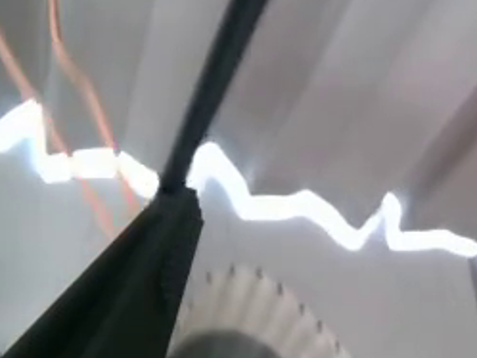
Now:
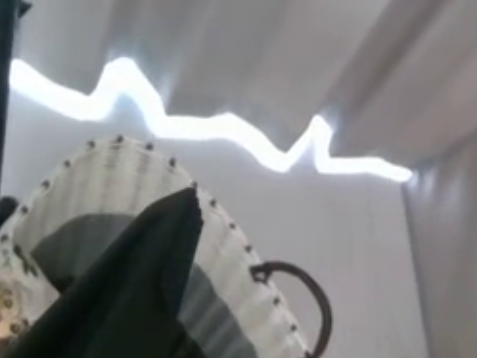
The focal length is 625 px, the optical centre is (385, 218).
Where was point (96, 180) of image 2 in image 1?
[211, 306]
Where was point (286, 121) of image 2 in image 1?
[360, 200]
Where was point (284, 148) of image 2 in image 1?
[357, 225]
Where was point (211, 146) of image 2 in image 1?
[290, 225]
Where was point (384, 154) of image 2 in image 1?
[451, 227]
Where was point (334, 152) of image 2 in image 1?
[404, 227]
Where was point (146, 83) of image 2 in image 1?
[232, 167]
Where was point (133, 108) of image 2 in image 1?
[220, 191]
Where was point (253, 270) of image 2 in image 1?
out of view
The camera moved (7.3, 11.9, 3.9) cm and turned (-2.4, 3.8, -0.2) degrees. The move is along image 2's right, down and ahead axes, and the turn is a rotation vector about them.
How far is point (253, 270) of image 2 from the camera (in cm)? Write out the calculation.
Same point in image 1: out of view, so can't triangulate
Depth by eye: about 75.9 cm
